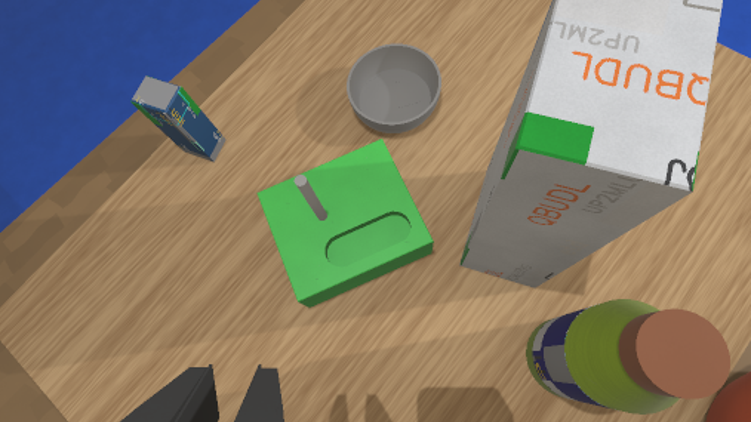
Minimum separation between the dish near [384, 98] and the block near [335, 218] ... 1.5 cm
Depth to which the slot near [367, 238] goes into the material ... 0.7 cm
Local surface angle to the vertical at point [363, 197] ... 90°
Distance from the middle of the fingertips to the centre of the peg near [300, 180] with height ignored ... 9.5 cm
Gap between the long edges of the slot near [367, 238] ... 2.1 cm
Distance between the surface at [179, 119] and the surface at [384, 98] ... 14.1 cm
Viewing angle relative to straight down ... 21°
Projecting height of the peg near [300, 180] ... 5.4 cm
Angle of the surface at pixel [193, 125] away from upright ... 0°
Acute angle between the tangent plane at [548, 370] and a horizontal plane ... 90°
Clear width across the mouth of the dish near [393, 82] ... 6.2 cm
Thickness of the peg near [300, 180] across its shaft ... 0.6 cm
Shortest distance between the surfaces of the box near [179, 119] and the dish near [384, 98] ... 9.7 cm
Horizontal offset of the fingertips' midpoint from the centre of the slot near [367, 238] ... 8.0 cm
